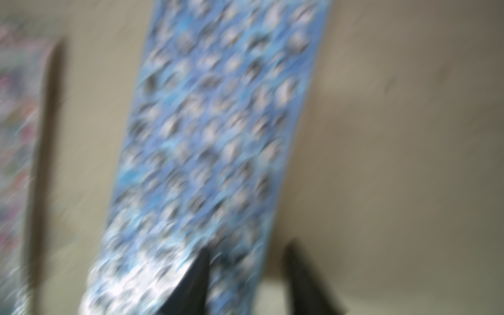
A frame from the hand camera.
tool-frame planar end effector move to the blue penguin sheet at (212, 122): Left by 2.1 cm; up by 5.9 cm
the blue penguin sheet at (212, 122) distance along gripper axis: 3.4 cm
